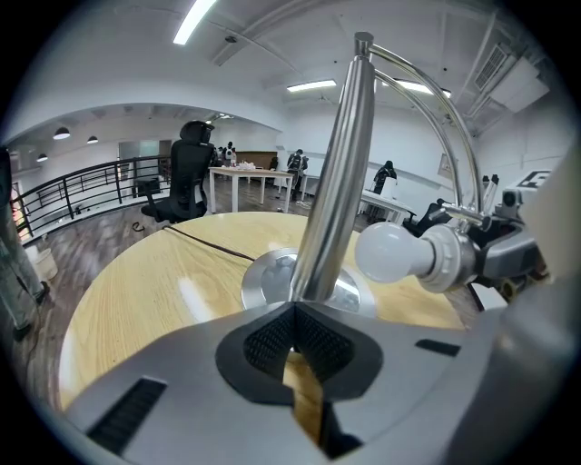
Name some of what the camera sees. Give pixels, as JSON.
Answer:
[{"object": "white bulb", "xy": [396, 252]}]

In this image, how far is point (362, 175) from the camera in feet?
0.28

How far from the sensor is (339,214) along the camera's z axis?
9.3 cm

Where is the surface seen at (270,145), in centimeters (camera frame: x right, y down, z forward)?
(-90.1, -338.2, 472.8)

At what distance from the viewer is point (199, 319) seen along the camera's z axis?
0.12m

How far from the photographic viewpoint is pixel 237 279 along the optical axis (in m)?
0.18

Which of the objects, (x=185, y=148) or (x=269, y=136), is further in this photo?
(x=269, y=136)

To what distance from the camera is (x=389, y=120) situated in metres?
2.52

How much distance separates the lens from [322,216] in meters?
0.10

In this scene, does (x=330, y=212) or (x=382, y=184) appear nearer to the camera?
(x=330, y=212)

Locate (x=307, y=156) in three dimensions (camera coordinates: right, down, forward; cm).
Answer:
(45.9, -254.5, 418.8)

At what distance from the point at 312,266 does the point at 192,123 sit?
1.26 m

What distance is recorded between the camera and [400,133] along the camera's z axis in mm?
2509

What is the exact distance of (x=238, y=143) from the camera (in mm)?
5465

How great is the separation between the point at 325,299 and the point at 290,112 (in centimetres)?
569.4

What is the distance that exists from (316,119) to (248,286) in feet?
16.54

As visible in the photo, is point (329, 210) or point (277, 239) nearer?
point (329, 210)

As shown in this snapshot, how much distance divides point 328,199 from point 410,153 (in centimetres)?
432.3
